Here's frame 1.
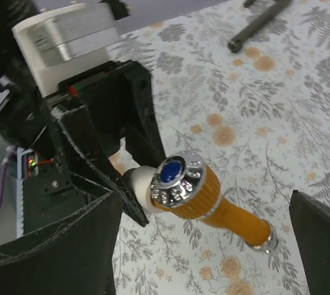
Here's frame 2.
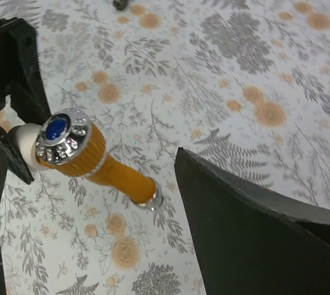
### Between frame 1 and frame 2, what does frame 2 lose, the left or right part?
Left

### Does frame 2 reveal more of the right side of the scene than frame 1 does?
Yes

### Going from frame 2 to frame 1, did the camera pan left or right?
Left

